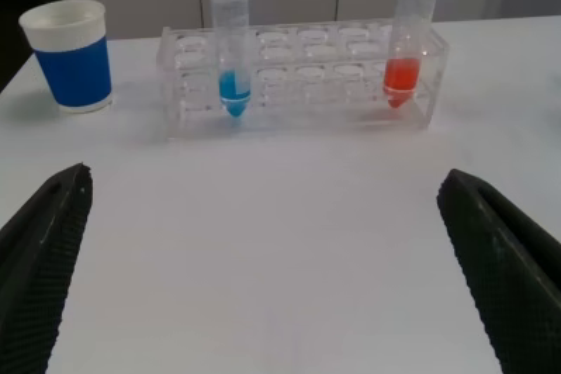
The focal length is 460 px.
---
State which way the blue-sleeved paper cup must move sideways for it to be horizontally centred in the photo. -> Right.
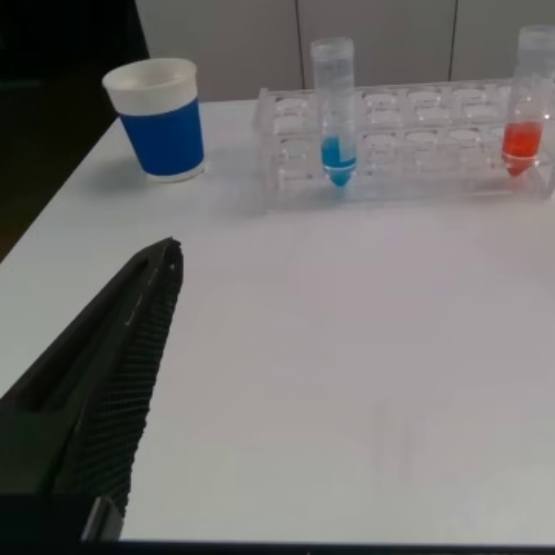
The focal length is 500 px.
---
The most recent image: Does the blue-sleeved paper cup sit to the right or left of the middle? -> Left.
